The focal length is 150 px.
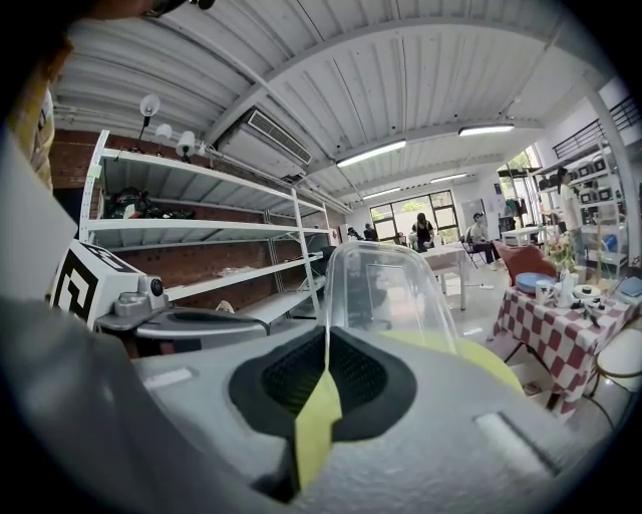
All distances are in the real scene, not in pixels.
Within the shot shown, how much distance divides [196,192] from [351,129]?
245.0 cm

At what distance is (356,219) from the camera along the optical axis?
19.694 ft

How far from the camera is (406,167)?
371.9cm

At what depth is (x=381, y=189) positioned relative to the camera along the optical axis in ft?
16.12

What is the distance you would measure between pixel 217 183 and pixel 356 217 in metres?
5.41

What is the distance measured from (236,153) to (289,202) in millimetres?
1015

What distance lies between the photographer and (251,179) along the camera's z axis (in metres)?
2.20

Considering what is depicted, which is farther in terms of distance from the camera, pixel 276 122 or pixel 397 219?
pixel 397 219

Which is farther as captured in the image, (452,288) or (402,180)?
(402,180)

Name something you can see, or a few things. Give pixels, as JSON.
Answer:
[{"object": "clear plastic shell", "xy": [386, 292]}]

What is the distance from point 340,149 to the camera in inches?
104.29

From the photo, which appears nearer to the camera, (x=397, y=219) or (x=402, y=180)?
(x=402, y=180)

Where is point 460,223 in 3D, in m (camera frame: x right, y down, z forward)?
(4.982, -1.066, 4.456)

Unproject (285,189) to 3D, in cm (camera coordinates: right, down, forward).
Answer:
(-85.0, -134.1, 303.8)

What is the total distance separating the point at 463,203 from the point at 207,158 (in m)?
7.22

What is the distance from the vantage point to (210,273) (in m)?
1.43

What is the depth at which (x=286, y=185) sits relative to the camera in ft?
9.22

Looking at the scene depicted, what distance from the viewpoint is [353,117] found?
1870 mm
